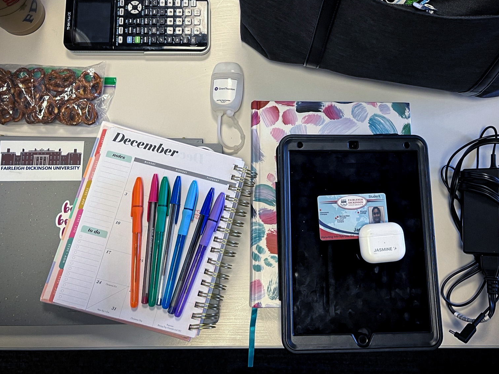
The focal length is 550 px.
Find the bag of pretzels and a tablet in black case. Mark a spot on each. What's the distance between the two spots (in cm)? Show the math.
Bag of pretzels: pixel (43, 93), depth ~ 70.5 cm
Tablet in black case: pixel (337, 266), depth ~ 63.4 cm
Difference in the image plane ~ 42.3 cm
Depth difference = 70.5 - 63.4 = 7.1 cm
Straight-line distance = sqrt(difference in the image plane**2 + depth difference**2) = sqrt(42.3**2 + 7.1**2) = 42.9 cm
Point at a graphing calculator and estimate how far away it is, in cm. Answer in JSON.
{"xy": [137, 23], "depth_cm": 71.8}
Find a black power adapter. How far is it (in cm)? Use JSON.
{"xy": [480, 225], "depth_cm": 67.0}
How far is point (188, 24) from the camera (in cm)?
72.2
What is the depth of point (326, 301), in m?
0.627
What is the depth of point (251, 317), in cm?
66.1
